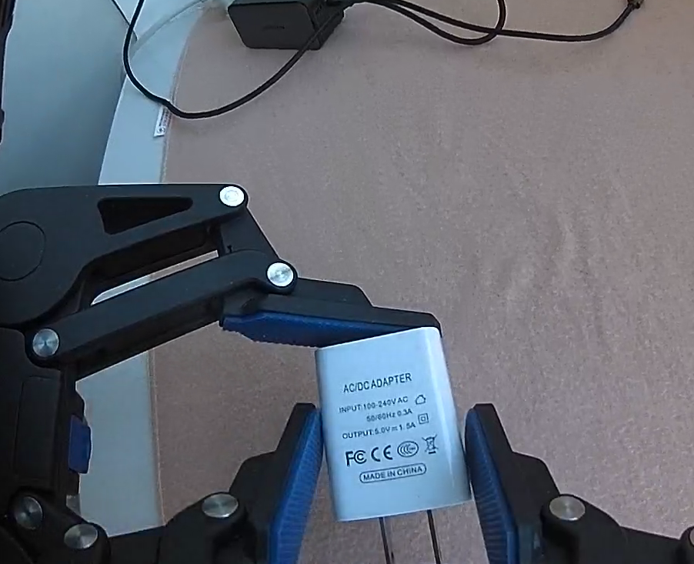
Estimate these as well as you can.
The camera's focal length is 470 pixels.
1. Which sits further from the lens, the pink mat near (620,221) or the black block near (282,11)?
The black block sits farther back.
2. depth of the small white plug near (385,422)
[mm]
That's 112 mm.
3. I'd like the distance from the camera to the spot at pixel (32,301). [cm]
9.3 cm, roughly.
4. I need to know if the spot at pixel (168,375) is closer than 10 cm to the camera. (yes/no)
no
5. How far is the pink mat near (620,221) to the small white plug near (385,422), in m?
My estimate is 0.149 m.
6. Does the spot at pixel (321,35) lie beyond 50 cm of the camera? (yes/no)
no
